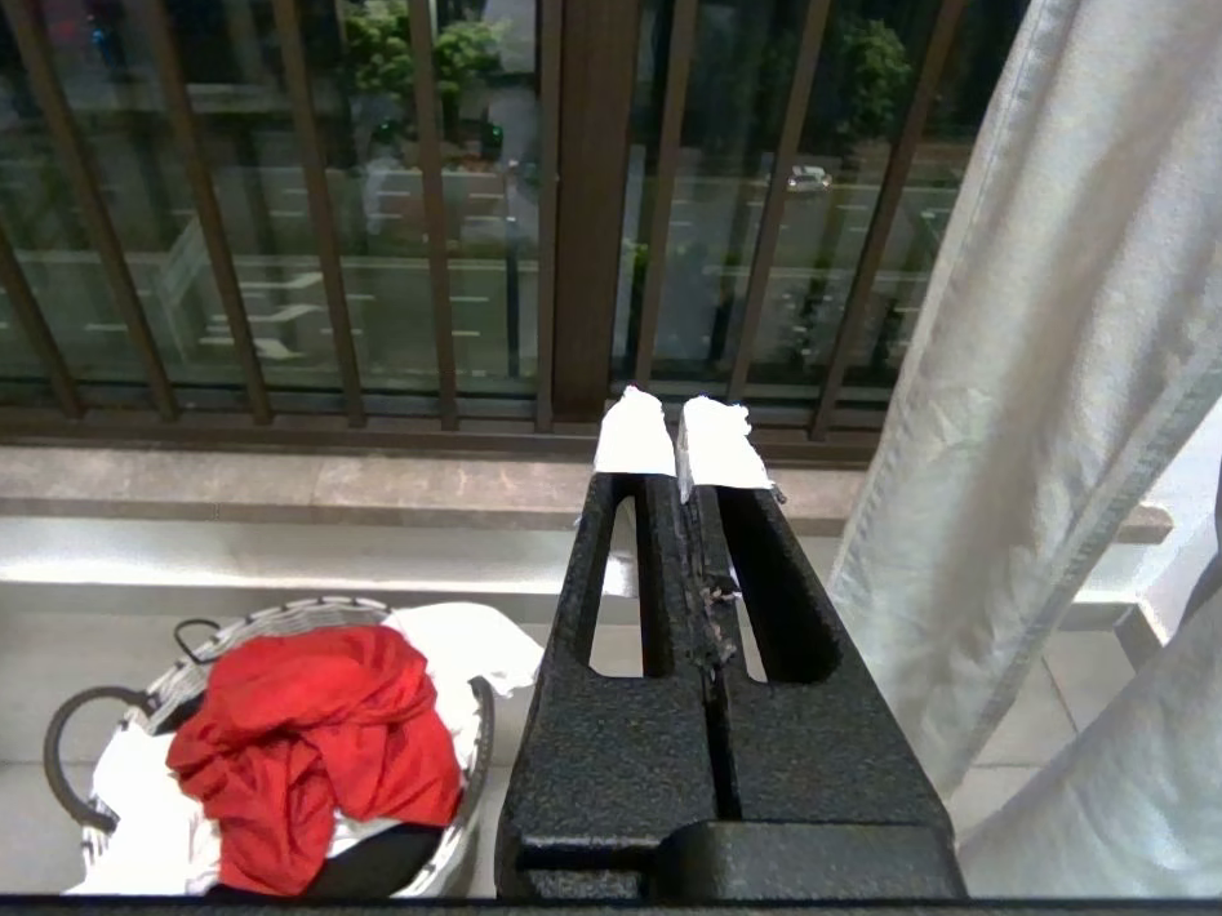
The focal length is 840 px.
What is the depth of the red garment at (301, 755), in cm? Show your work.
True size ≈ 21.6 cm
Opposite edges: (200, 801), (434, 695)
Size in the image = √((434 − 200)² + (801 − 695)²) = 257 px
Depth = focal length × true size ÷ size in the image = 840 × 21.6 ÷ 257 = 70.6 cm
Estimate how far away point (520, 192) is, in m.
1.00
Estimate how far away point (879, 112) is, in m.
0.94
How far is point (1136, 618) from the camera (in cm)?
127.5
